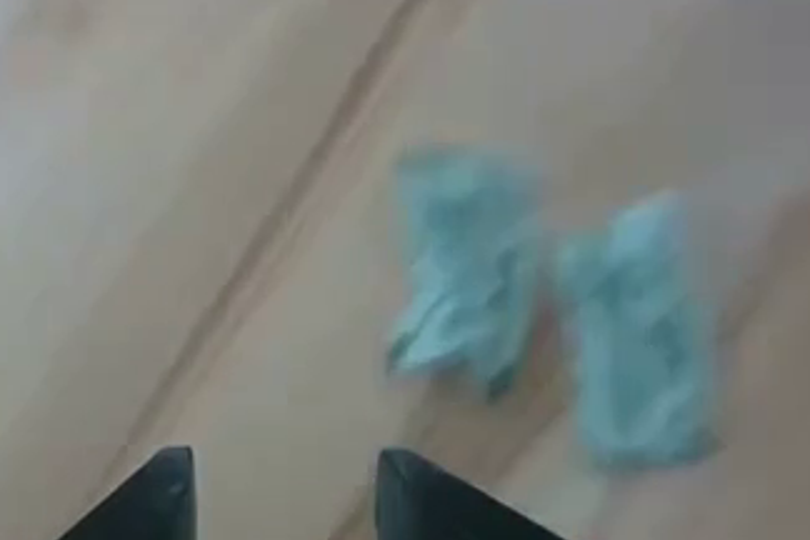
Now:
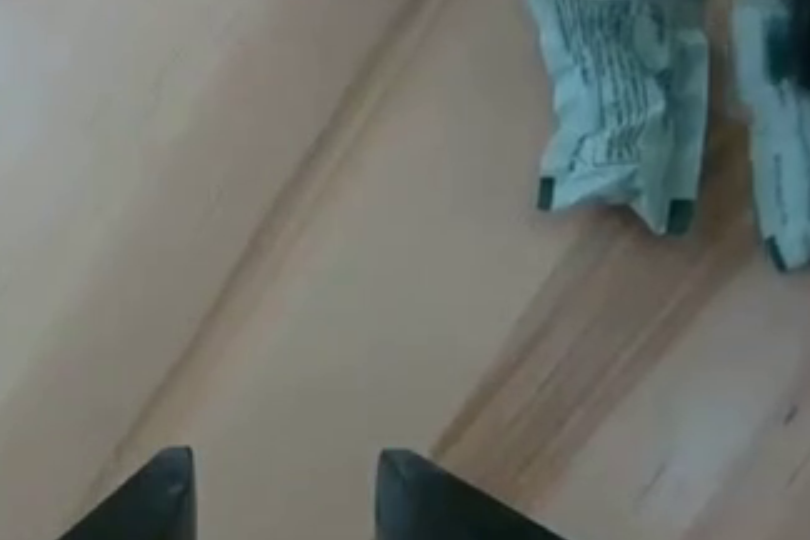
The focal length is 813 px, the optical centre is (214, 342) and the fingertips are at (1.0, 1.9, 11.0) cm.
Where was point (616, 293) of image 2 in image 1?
[451, 441]
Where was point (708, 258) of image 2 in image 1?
[525, 417]
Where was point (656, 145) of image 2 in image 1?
[484, 323]
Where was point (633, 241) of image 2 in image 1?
[466, 400]
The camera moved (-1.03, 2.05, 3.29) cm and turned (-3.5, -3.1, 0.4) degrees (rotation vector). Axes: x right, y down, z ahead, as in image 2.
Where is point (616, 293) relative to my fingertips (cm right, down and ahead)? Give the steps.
Match in image 1: (451, 441)
Lens distortion: small
With the camera's turn undone = (451, 441) rotated by (3.5, 3.1, -0.4) degrees = (499, 390)
Disparity in x = 499 - 616 = -117 px
Pixels from centre = 499 - 214 = 285 px
Depth = (focal length * move right - pixels from centre * move ahead) / disparity = (813 * (-1.03) - 285 * 3.29) / (-117) = (-837.39 - 937.65) / (-117) = -1775.04 / (-117) = 15.2 cm
Right of the camera = (x - centre x) * depth / focal length = (616 - 214) * 15.2 / 813 = 7.5 cm
Down from the camera = (y - centre y) * depth / focal length = (293 - 342) * 15.2 / 813 = -0.9 cm
Offset = (right, down, depth) - fingertips = (7.5, -0.9, 15.2) - (1.0, 1.9, 11.0) = (6.5, -2.8, 4.2) cm
Between the fingers? no
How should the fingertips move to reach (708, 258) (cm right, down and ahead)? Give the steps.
Match in image 1: (525, 417)
Lens distortion: small
With the camera's turn undone = (525, 417) rotated by (3.5, 3.1, -0.4) degrees = (576, 366)
Disparity in x = 576 - 708 = -132 px
Pixels from centre = 576 - 214 = 362 px
Depth = (focal length * move right - pixels from centre * move ahead) / disparity = (813 * (-1.03) - 362 * 3.29) / (-132) = (-837.39 - 1190.98) / (-132) = -2028.37 / (-132) = 15.4 cm
Right of the camera = (x - centre x) * depth / focal length = (708 - 214) * 15.4 / 813 = 9.4 cm
Down from the camera = (y - centre y) * depth / focal length = (258 - 342) * 15.4 / 813 = -1.6 cm
Offset = (right, down, depth) - fingertips = (9.4, -1.6, 15.4) - (1.0, 1.9, 11.0) = (8.4, -3.5, 4.4) cm
Between the fingers? no
